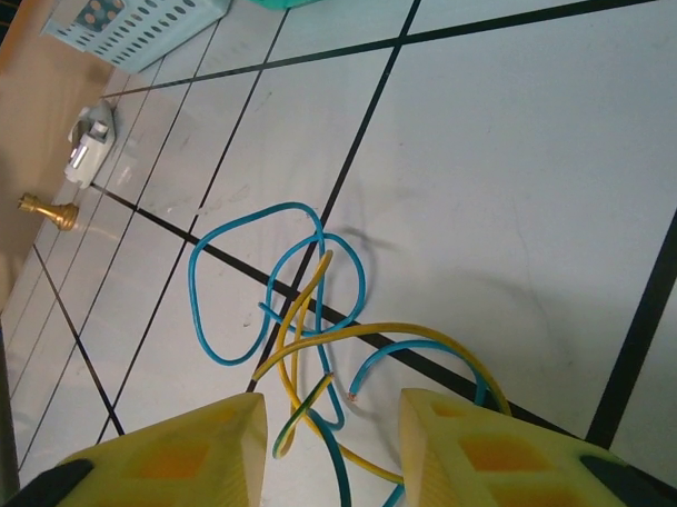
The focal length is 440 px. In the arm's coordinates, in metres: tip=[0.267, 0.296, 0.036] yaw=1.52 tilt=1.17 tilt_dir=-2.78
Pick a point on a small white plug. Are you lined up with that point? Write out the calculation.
Small white plug: pixel (90, 148)
Spot straight below the gripper: (401, 428)
Gap right in the picture ≈ -0.289 m
Gap up in the picture ≈ 0.272 m
Picture right, in the arm's axes = (cos(yaw), sin(yaw)) = (cos(1.52), sin(1.52)) = (0.051, 0.999)
Picture up, in the arm's axes = (-sin(yaw), cos(yaw)) = (-0.999, 0.051)
Move = gap right × picture right + gap up × picture up = -0.289 × (0.051, 0.999) + 0.272 × (-0.999, 0.051) = (-0.286, -0.275) m
Goal = tip + move = (0.267, 0.296) + (-0.286, -0.275) = (-0.019, 0.021) m
Distance to move = √((-0.286)² + (-0.275)²) = 0.397 m
Lined up (within 0.02 m)? 0.397 ≥ 0.02, so no
